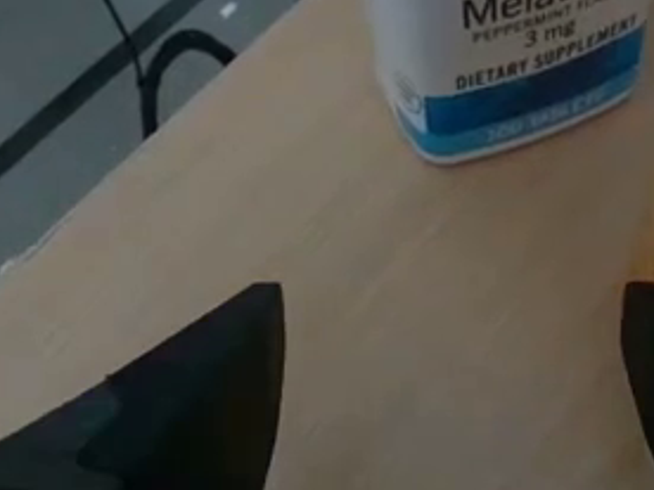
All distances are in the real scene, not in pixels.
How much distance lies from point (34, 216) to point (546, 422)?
56.85 inches

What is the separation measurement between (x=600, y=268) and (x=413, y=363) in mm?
33

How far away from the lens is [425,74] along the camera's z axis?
4.88 inches

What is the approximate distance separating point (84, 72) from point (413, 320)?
1.59 m

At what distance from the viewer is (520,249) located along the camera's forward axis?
12.3 cm

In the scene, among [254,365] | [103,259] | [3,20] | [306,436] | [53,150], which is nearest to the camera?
[254,365]

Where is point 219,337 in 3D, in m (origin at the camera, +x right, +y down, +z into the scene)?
(-0.012, 0.010, 0.089)

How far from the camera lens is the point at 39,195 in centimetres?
146.2

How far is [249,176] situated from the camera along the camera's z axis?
0.473 feet

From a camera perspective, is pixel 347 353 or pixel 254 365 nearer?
pixel 254 365

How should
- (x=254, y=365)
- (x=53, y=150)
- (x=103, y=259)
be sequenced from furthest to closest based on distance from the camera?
(x=53, y=150) > (x=103, y=259) > (x=254, y=365)

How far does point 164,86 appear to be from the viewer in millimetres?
1454

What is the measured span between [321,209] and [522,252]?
0.04 metres

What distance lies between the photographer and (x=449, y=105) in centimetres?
12.8

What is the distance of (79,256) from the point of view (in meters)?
0.14

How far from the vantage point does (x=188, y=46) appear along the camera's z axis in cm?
124.8

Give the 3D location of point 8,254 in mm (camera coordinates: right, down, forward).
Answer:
(-560, 14, 1404)

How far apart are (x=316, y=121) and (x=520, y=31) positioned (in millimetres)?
45

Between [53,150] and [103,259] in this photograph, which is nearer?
[103,259]

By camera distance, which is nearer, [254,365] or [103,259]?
[254,365]

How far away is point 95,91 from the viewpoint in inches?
61.66

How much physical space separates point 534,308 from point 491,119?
0.113 feet

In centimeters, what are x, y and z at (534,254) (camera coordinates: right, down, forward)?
(3.4, 0.1, 12.2)
